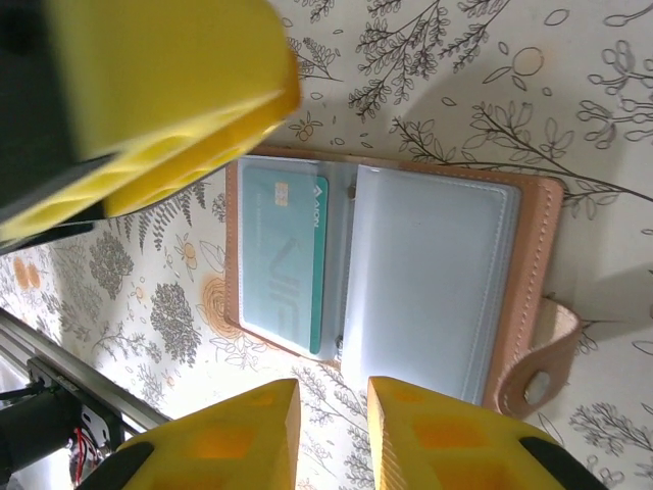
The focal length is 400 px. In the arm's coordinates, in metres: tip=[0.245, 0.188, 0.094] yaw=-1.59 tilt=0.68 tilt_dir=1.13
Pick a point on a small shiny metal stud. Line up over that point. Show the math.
Small shiny metal stud: at (538, 385)
Going straight down, the gripper lands at: (447, 309)
Gap right in the picture: about 0.033 m
Gap up in the picture: about -0.017 m
Picture right, in the arm's axes = (cos(yaw), sin(yaw)) = (cos(-1.59), sin(-1.59)) = (-0.019, -1.000)
Picture up, in the arm's axes = (-sin(yaw), cos(yaw)) = (1.000, -0.019)
Move = gap right * picture right + gap up * picture up = 0.033 * (-0.019, -1.000) + (-0.017) * (1.000, -0.019) = (-0.018, -0.033) m
Target = tip + move = (0.245, 0.188) + (-0.018, -0.033) = (0.227, 0.155) m
Length of the move = sqrt((-0.018)^2 + (-0.033)^2) = 0.038 m
Lined up to begin with (within 0.02 m)? 0.038 >= 0.02, so no
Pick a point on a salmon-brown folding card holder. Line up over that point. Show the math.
Salmon-brown folding card holder: at (400, 270)
Going straight down, the gripper lands at: (447, 309)
Gap right in the picture: about -0.019 m
Gap up in the picture: about 0.014 m
Picture right, in the arm's axes = (cos(yaw), sin(yaw)) = (cos(-1.59), sin(-1.59)) = (-0.019, -1.000)
Picture up, in the arm's axes = (-sin(yaw), cos(yaw)) = (1.000, -0.019)
Move = gap right * picture right + gap up * picture up = -0.019 * (-0.019, -1.000) + 0.014 * (1.000, -0.019) = (0.014, 0.019) m
Target = tip + move = (0.245, 0.188) + (0.014, 0.019) = (0.259, 0.207) m
Length of the move = sqrt(0.014^2 + 0.019^2) = 0.024 m
Lined up to begin with (within 0.02 m)? 0.024 >= 0.02, so no
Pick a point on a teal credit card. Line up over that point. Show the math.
Teal credit card: at (282, 203)
Going straight down, the gripper lands at: (447, 309)
Gap right in the picture: about -0.080 m
Gap up in the picture: about 0.038 m
Picture right, in the arm's axes = (cos(yaw), sin(yaw)) = (cos(-1.59), sin(-1.59)) = (-0.019, -1.000)
Picture up, in the arm's axes = (-sin(yaw), cos(yaw)) = (1.000, -0.019)
Move = gap right * picture right + gap up * picture up = -0.080 * (-0.019, -1.000) + 0.038 * (1.000, -0.019) = (0.040, 0.079) m
Target = tip + move = (0.245, 0.188) + (0.040, 0.079) = (0.285, 0.267) m
Length of the move = sqrt(0.040^2 + 0.079^2) = 0.089 m
Lined up to begin with (within 0.02 m)? 0.089 >= 0.02, so no
